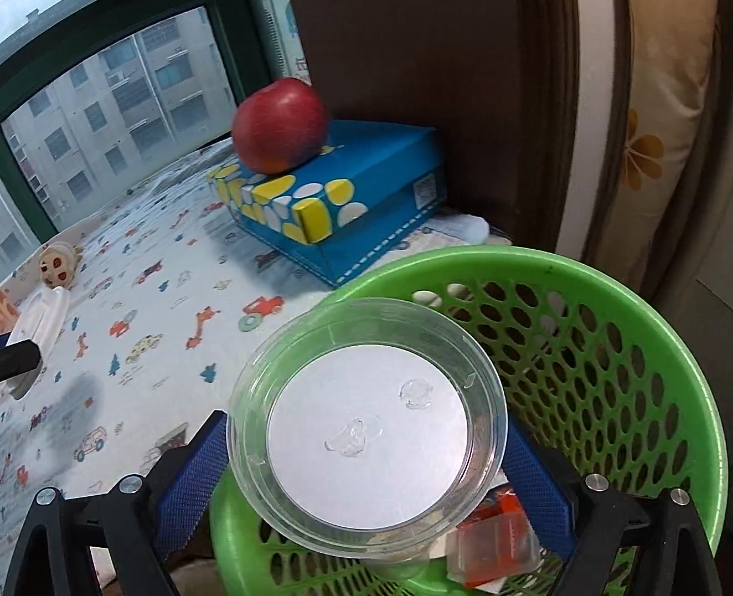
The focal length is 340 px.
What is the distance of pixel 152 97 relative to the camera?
23.38 inches

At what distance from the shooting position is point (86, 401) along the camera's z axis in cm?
26.1

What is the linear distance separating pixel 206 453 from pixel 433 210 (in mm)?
300

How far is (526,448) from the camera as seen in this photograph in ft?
0.278

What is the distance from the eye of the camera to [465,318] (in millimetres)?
242

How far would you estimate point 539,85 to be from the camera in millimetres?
196

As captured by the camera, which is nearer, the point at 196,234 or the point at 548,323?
the point at 548,323

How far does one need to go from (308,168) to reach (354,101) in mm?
144

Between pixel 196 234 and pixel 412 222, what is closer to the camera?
pixel 412 222

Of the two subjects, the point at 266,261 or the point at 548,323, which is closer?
the point at 548,323

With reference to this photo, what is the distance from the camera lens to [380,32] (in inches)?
10.04

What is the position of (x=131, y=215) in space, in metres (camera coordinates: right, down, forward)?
(-0.500, -0.187, 0.589)

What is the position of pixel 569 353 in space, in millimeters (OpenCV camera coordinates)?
(154, 40, 222)

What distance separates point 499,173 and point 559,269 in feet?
0.385

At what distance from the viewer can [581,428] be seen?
225 mm

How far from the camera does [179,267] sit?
1.261 feet

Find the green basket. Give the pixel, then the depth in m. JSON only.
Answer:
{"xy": [612, 343], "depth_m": 0.181}

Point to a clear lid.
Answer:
(368, 426)

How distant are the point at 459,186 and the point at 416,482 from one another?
28.6cm
